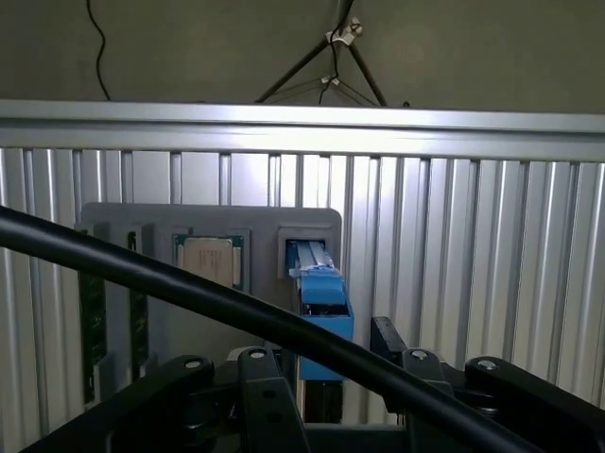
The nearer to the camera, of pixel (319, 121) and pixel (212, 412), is pixel (212, 412).
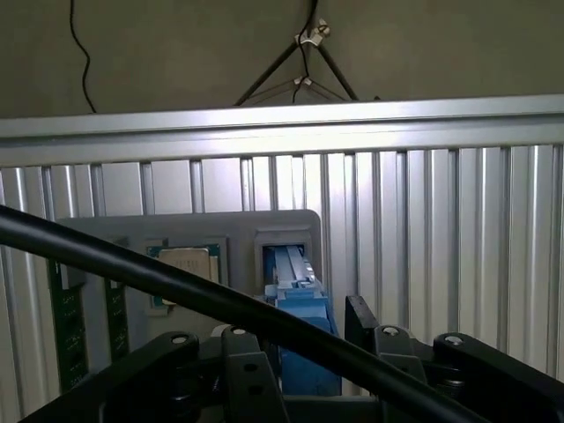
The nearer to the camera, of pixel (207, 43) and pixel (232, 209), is pixel (232, 209).
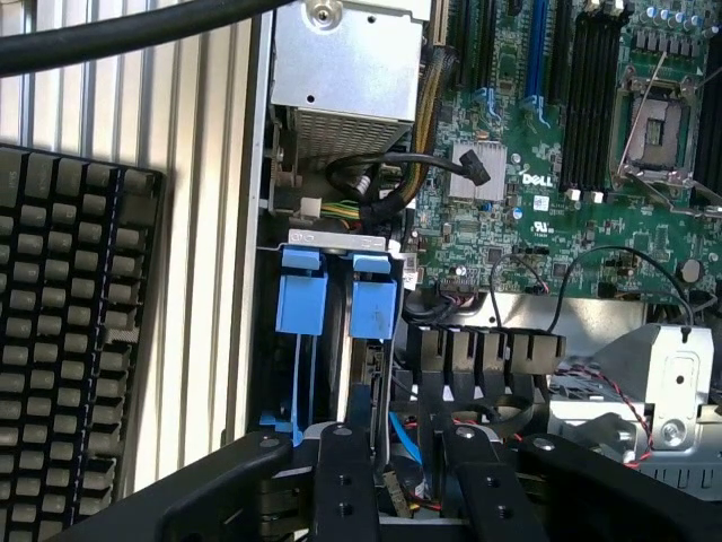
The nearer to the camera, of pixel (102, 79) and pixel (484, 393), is pixel (484, 393).
